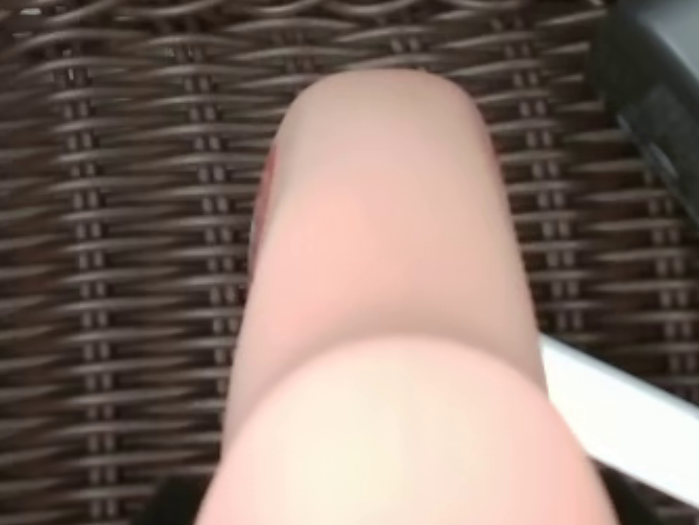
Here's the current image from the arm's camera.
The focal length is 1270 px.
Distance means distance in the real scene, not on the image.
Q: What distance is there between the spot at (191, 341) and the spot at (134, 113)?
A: approximately 1.7 in
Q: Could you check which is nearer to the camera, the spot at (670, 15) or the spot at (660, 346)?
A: the spot at (670, 15)
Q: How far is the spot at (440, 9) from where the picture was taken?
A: approximately 9.2 in
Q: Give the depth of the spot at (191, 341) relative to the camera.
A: approximately 9.0 in
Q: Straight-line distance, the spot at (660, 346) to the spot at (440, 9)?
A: approximately 2.9 in
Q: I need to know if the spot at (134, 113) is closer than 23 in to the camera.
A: yes
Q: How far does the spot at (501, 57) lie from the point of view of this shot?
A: approximately 9.2 in
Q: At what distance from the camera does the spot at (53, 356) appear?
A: approximately 9.0 in
